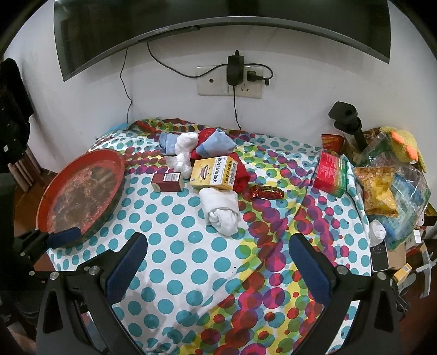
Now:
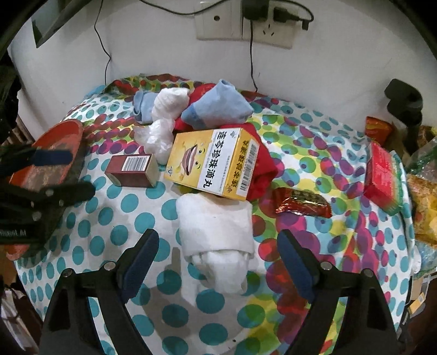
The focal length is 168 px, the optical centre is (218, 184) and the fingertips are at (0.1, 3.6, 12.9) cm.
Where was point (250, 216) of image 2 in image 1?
[236, 198]
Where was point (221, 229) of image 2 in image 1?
[222, 200]
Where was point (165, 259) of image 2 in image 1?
[192, 226]
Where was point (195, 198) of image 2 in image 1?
[208, 189]
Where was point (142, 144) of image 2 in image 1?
[172, 167]
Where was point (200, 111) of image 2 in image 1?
[207, 147]
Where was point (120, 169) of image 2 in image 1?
[162, 180]
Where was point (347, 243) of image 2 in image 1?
[296, 211]
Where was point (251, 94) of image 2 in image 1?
[236, 132]
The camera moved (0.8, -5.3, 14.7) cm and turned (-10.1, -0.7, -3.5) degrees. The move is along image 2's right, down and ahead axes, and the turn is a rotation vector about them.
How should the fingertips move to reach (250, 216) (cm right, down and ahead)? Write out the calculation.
Match in image 1: (236, 198)
Lens distortion: small
With the camera's turn undone = (236, 198) rotated by (10.1, 0.7, 3.5) degrees = (238, 169)
Disparity in y = 169 - 216 = -47 px
Pixels from centre = 169 - 184 = -15 px
Depth = (focal length * move down - pixels from centre * move ahead) / disparity = (168 * (-5.3) - (-15) * 14.7) / (-47) = (-890.4 - (-220.5)) / (-47) = -669.9 / (-47) = 14.3 cm
Right of the camera ~ 2.9 cm
Down from the camera ~ 2.7 cm
From the fingertips = (right, down, depth) - fingertips = (2.9, 2.7, 14.3) - (0.1, 3.6, 12.9) = (2.8, -0.9, 1.4) cm
Between the fingers? no
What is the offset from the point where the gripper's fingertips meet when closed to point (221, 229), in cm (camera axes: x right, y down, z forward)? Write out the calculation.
Match in image 1: (222, 200)
Lens distortion: small
With the camera's turn undone = (222, 200) rotated by (10.1, 0.7, 3.5) degrees = (224, 171)
Disparity in y = 171 - 229 = -58 px
Pixels from centre = 171 - 184 = -13 px
Depth = (focal length * move down - pixels from centre * move ahead) / disparity = (168 * (-5.3) - (-13) * 14.7) / (-58) = (-890.4 - (-191.1)) / (-58) = -699.3 / (-58) = 12.1 cm
Right of the camera = (x - centre x) * depth / focal length = (221 - 218) * 12.1 / 168 = 0.2 cm
Down from the camera = (y - centre y) * depth / focal length = (229 - 184) * 12.1 / 168 = 3.2 cm
From the fingertips = (right, down, depth) - fingertips = (0.2, 3.2, 12.1) - (0.1, 3.6, 12.9) = (0.1, -0.4, -0.8) cm
Between the fingers? yes
